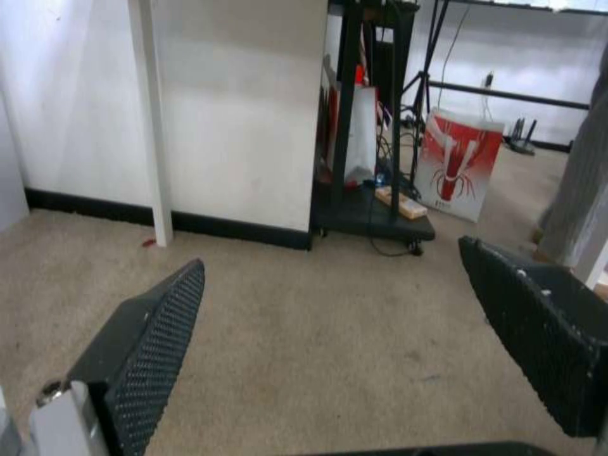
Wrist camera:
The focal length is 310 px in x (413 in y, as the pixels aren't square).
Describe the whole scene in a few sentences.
A gripper with two dark, textured fingers is held open above a beige floor in an indoor room. Behind it are white wall panels with a black strip along the bottom, and a black wheeled stand with cables. A bag with a red lobster picture stands on the floor farther back.

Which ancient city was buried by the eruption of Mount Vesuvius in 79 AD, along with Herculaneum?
Pompeii was buried by that eruption.

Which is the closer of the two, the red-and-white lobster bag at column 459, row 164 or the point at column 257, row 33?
the point at column 257, row 33

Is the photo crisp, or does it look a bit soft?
It looks a bit soft and grainy, with little fine detail in the background.

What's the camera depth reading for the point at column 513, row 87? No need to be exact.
approx. 265 cm

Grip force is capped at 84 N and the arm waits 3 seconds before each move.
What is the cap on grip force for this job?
84 N

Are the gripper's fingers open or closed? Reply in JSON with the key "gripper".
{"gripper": "open"}

